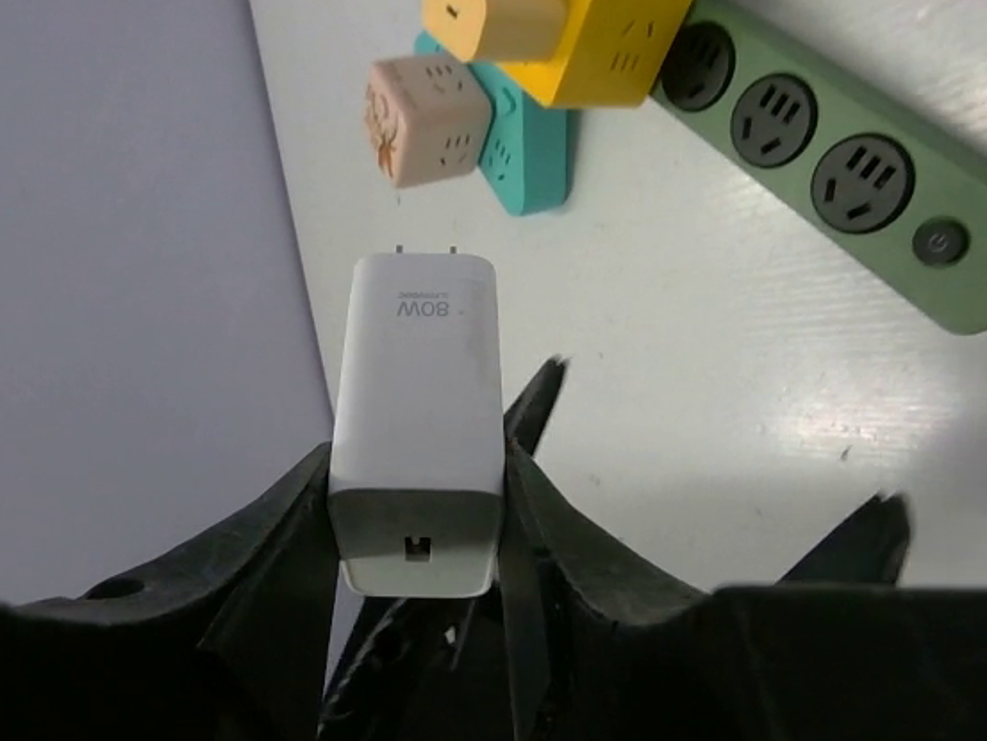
- Which side of the beige cube at pixel column 425, row 104 is the inner side, facing the green power strip, in the image, left or right?
= right
- With depth measured from the camera, does `depth(the green power strip) < depth(the white plug)` hold?
= no
- Where would you grab the green power strip, its right or left side, to pull it in toward the middle of the image?
= left
